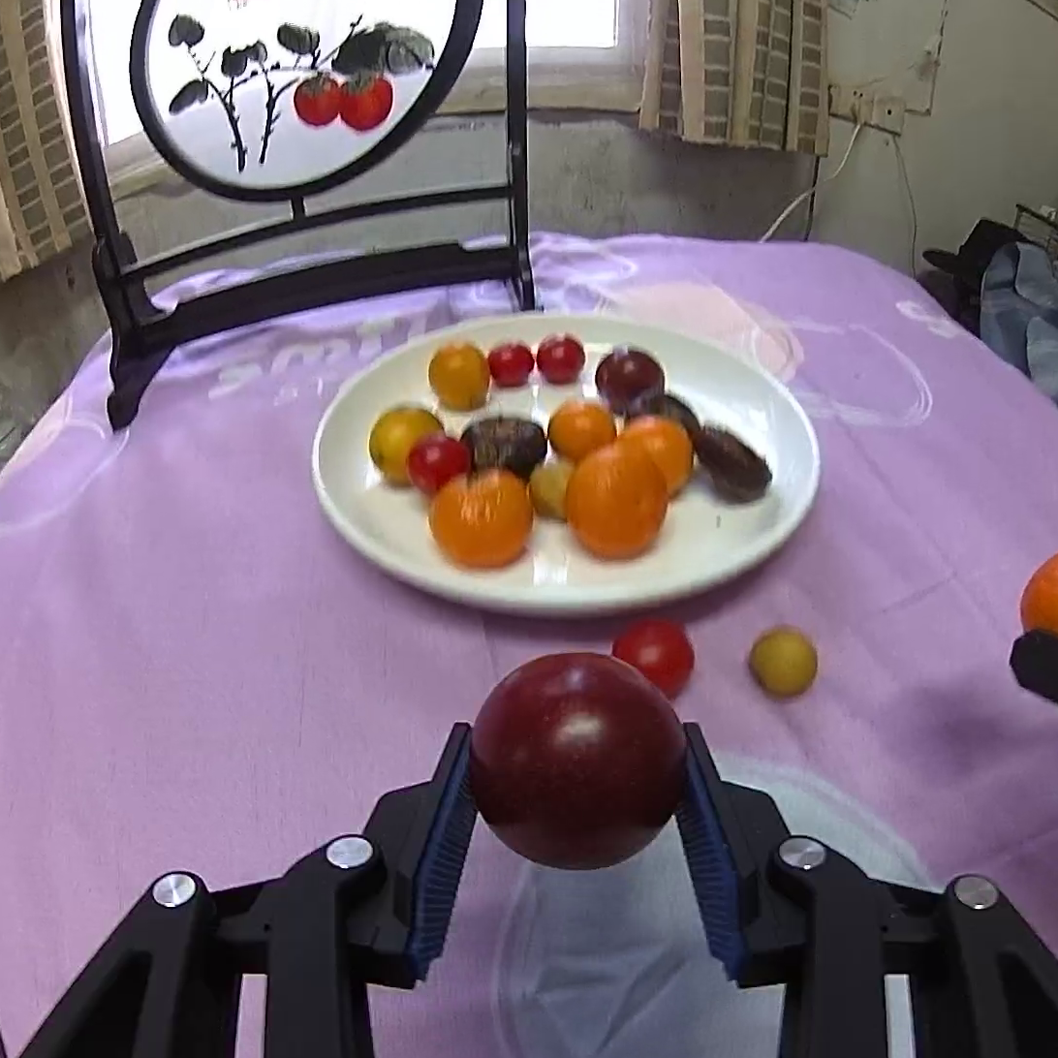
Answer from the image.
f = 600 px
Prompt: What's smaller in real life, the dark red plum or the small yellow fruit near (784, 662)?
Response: the small yellow fruit

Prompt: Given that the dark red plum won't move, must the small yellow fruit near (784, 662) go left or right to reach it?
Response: left

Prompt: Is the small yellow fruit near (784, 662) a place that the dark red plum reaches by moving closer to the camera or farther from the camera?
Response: farther

